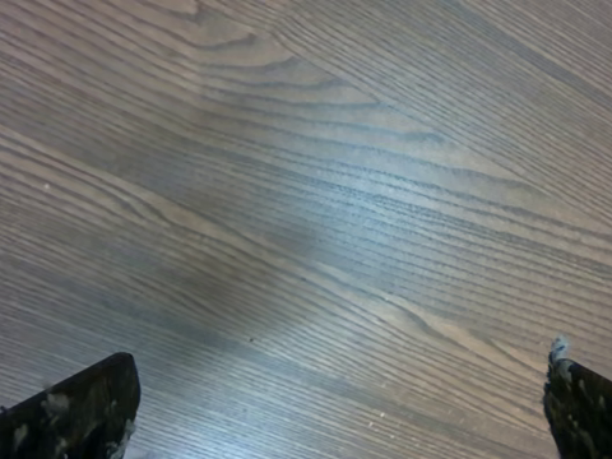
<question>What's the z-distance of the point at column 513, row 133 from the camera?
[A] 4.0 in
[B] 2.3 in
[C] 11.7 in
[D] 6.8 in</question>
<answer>[C] 11.7 in</answer>
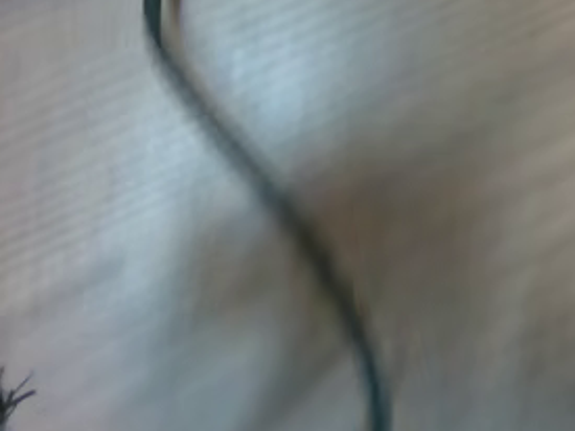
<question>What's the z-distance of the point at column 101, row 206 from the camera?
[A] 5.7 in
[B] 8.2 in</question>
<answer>[B] 8.2 in</answer>
